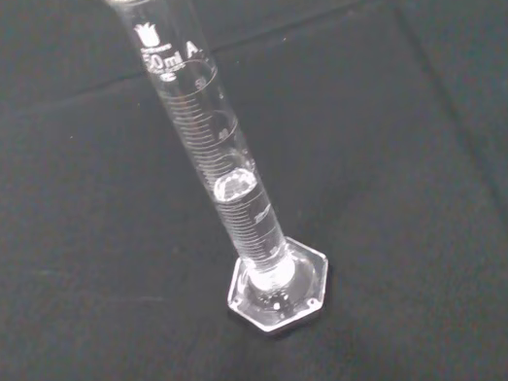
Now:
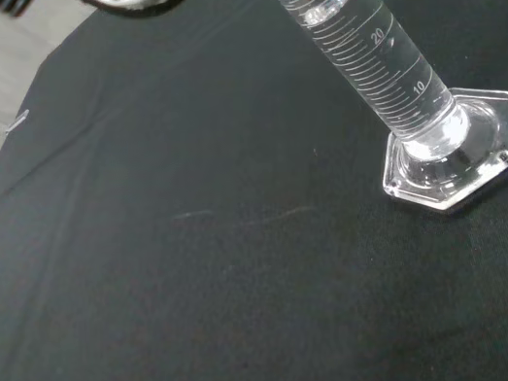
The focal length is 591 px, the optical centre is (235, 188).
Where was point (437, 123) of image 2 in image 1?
[276, 272]
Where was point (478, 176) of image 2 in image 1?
[293, 313]
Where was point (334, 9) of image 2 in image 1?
[237, 195]
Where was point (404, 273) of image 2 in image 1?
[232, 374]
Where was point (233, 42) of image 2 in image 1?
[109, 115]
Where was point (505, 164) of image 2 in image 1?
[312, 309]
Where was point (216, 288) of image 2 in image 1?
[68, 351]
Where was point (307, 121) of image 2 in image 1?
[171, 220]
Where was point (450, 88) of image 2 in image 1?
[286, 238]
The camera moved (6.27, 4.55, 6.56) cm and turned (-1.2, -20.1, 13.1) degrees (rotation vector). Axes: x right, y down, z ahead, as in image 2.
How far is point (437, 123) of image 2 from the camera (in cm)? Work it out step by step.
Match in image 1: (276, 272)
Lens distortion: small
Without the rotation = (276, 272) rotated by (1.2, 20.1, -13.1) degrees = (516, 229)
Shift in y = 229 - 123 = 106 px
Pixels from centre = 229 - 188 = 41 px
Depth = (focal length · move down - pixels from centre · move ahead) / shift = (591 · 4.55 - 41 · 6.56) / 106 = (2689.05 - 268.96) / 106 = 2420.09 / 106 = 22.8 cm
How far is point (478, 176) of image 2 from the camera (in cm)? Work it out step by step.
Match in image 1: (293, 313)
Lens distortion: small
Without the rotation = (293, 313) rotated by (1.2, 20.1, -13.1) degrees = (547, 270)
Shift in y = 270 - 176 = 94 px
Pixels from centre = 270 - 188 = 82 px
Depth = (focal length · move down - pixels from centre · move ahead) / shift = (591 · 4.55 - 82 · 6.56) / 94 = (2689.05 - 537.92) / 94 = 2151.13 / 94 = 22.9 cm
